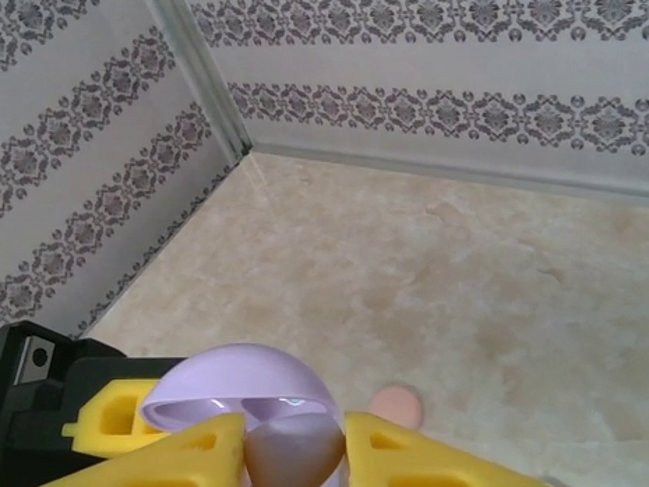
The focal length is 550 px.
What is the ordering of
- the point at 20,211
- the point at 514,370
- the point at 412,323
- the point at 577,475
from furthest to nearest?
the point at 20,211 > the point at 412,323 > the point at 514,370 > the point at 577,475

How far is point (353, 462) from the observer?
0.074m

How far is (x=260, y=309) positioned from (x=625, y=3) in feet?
1.575

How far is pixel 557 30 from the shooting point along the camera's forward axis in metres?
0.544

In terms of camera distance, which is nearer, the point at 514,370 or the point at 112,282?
the point at 514,370

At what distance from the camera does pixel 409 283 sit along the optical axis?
0.616 metres

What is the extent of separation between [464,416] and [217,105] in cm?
63.0

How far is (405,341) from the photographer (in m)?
0.565

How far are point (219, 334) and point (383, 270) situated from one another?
207 mm

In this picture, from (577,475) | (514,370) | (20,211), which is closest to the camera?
(577,475)

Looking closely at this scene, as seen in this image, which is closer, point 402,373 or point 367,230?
point 402,373

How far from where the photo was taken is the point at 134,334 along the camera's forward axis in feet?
2.270

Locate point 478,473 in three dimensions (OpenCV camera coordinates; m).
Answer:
(0.020, 0.029, 0.071)

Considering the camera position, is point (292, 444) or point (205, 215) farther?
point (205, 215)

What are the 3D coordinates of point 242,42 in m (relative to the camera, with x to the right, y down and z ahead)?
(-0.120, -0.292, 0.787)

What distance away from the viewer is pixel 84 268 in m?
0.774

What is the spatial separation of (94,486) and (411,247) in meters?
0.599

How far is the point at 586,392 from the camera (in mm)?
478

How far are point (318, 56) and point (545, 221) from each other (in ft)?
1.168

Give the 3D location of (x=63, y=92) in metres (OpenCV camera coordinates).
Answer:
(-0.343, -0.198, 0.697)

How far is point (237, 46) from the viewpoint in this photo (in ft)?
2.624

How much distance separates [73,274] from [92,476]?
767 millimetres

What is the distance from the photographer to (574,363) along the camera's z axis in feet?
1.635
